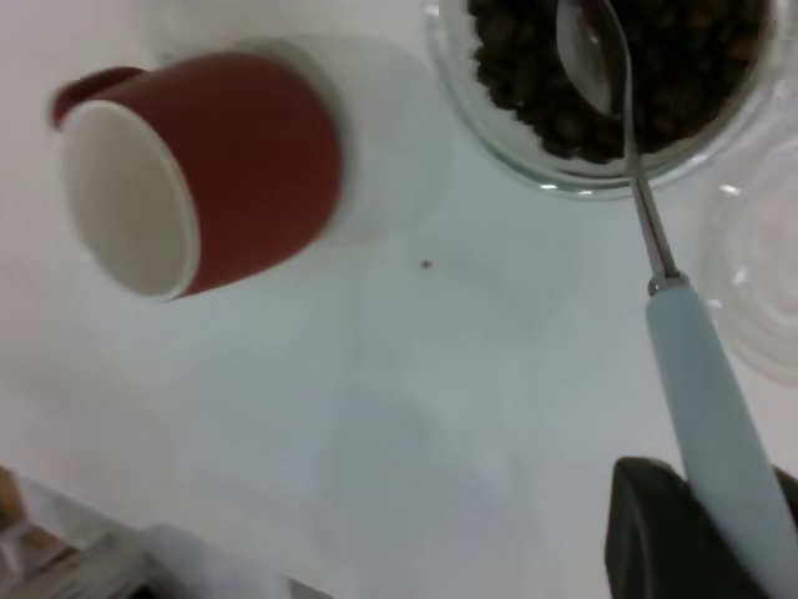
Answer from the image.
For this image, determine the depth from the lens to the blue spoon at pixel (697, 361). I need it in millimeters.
115 mm
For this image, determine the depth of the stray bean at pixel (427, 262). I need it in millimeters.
331 mm
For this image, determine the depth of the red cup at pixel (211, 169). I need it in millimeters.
272 mm
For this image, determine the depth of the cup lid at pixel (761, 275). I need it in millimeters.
255 mm
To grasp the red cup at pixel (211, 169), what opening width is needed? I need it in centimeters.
11.2 cm
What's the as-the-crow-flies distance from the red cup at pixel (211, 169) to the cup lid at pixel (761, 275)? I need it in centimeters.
19.2 cm
